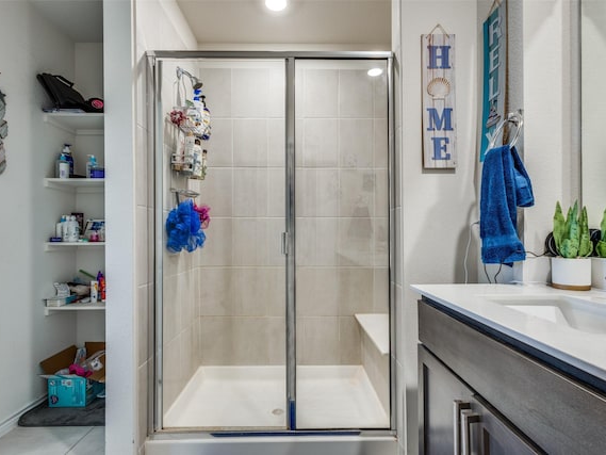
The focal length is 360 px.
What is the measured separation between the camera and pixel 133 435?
1571 millimetres

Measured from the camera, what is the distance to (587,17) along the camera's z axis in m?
1.32

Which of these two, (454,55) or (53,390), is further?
(53,390)

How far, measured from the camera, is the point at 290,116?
6.02ft

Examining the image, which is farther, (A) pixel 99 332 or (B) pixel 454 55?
(A) pixel 99 332

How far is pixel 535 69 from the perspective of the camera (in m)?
1.35

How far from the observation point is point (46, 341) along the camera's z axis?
7.41 ft

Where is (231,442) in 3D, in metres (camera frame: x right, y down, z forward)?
(-0.33, 1.00, 1.69)

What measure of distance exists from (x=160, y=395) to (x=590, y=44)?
2.31 m

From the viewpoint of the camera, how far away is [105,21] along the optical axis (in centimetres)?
155

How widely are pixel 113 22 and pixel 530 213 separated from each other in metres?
1.87

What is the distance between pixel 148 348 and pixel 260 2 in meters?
2.09

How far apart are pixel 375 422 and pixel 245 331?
31.0 inches

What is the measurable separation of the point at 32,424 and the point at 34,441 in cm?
18

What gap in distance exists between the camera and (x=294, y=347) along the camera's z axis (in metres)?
1.84

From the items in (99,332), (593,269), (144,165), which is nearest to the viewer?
(593,269)

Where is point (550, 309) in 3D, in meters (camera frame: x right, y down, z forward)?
(0.71, 0.24, 1.05)

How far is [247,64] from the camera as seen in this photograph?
5.96 feet

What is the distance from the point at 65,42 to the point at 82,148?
736 millimetres

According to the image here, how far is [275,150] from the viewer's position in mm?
1871

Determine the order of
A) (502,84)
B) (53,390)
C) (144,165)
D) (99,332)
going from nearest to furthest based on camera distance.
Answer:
(502,84) → (144,165) → (53,390) → (99,332)

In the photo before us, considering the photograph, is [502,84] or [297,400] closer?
[502,84]

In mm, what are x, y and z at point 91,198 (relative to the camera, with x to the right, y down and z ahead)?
(-1495, -203, 2539)
